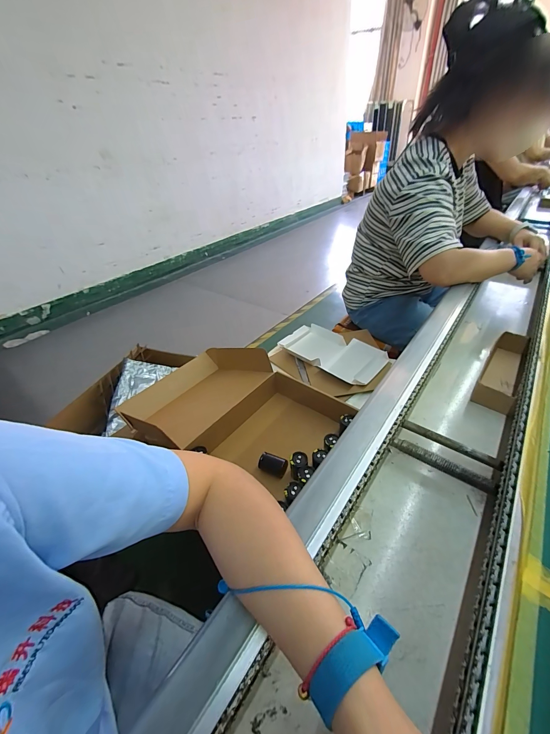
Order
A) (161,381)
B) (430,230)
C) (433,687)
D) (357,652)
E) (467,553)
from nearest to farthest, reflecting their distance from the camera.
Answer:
1. (357,652)
2. (433,687)
3. (467,553)
4. (430,230)
5. (161,381)

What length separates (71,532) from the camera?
199 mm

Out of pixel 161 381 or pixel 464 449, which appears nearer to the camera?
pixel 464 449

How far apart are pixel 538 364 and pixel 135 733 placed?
2.094 feet

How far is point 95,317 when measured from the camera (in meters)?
2.525

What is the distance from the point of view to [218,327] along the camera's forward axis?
2.474 meters

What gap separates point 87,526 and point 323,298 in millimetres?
2443

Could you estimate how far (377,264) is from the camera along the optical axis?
3.112ft

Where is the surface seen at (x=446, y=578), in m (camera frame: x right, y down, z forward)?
(0.208, 0.256, 0.329)

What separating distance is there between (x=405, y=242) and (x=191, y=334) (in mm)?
1996

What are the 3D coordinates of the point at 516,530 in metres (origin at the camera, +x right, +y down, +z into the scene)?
(0.239, 0.162, 0.265)

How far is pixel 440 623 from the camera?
297 millimetres

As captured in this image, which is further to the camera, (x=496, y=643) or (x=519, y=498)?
(x=519, y=498)

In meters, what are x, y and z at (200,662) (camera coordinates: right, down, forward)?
(-0.054, 0.221, 0.217)

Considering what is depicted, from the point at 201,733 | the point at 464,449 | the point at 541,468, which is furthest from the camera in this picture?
the point at 464,449

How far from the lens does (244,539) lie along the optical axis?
0.236 meters

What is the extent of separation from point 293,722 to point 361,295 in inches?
38.74

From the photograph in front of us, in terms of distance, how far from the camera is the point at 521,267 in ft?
2.452

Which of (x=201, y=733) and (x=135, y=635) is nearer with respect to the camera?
(x=201, y=733)

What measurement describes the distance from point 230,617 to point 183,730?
63 millimetres

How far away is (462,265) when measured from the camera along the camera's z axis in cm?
66.5

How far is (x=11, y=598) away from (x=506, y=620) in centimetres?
34.4

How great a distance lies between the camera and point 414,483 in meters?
0.428
